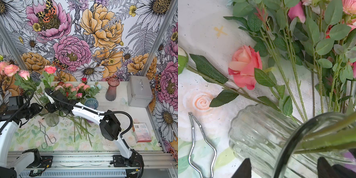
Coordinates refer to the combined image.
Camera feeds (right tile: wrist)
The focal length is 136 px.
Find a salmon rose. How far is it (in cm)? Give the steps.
Pixel: (245, 66)
Edge pixels: (237, 85), (252, 48)
Size in pixels = √((252 - 237)² + (85 - 48)²) = 40 px
Real size ≈ 6.9 cm
Depth = focal length · real size / size in pixels = 136 · 6.9 / 40 = 23.5 cm
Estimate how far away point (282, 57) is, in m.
0.320
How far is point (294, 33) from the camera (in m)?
0.339
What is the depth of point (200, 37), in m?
0.246
